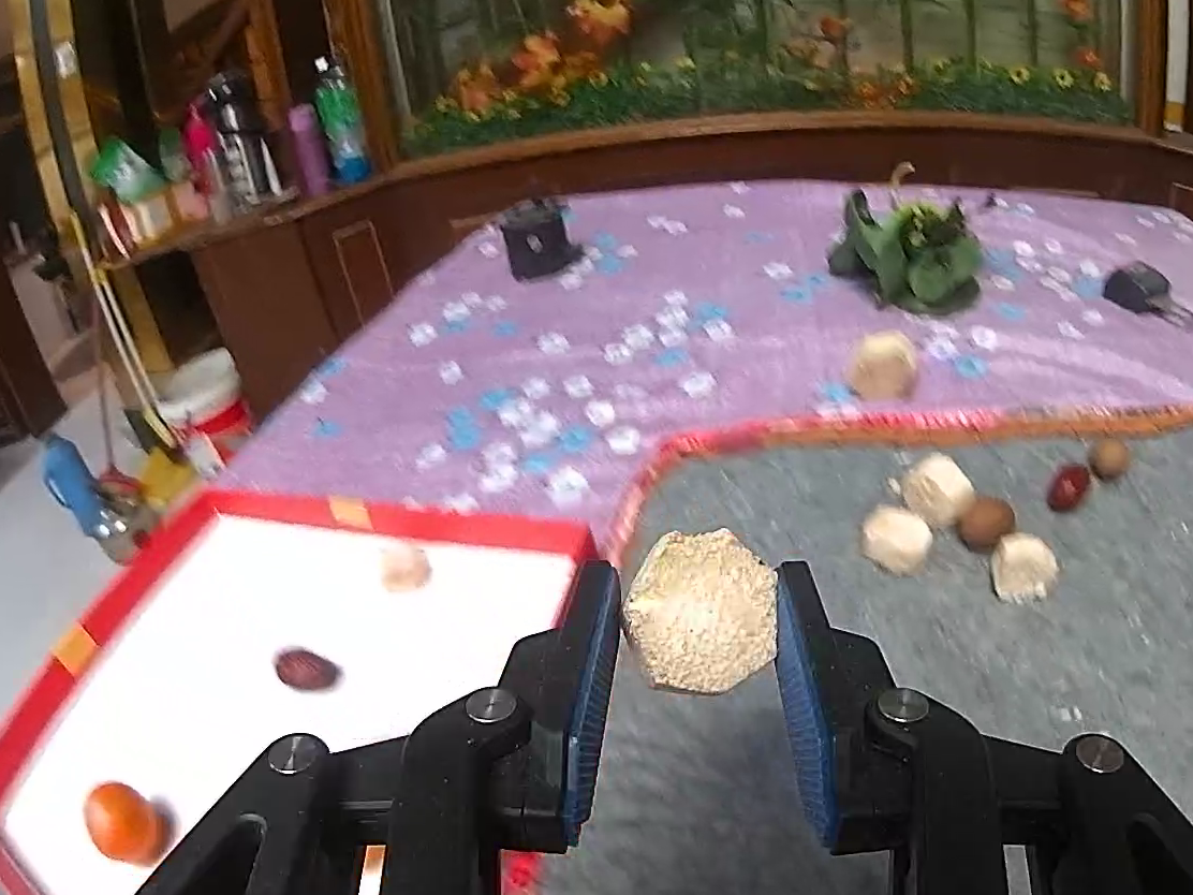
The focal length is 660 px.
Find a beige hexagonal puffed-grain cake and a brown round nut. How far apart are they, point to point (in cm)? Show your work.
Beige hexagonal puffed-grain cake: at (698, 611), depth ≈ 10.4 cm
Brown round nut: at (984, 524), depth ≈ 25.7 cm
Offset across the image ≈ 12.2 cm
Depth offset = 25.7 − 10.4 = 15.3 cm
Total distance = √(offset across the image² + depth offset²) = √(12.2² + 15.3²) = 19.6 cm
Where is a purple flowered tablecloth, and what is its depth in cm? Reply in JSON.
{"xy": [592, 326], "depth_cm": 49.6}
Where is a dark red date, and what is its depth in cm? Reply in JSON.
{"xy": [307, 670], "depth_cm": 22.3}
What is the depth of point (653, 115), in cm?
133.5
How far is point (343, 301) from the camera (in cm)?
144.9
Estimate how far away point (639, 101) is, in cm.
132.4
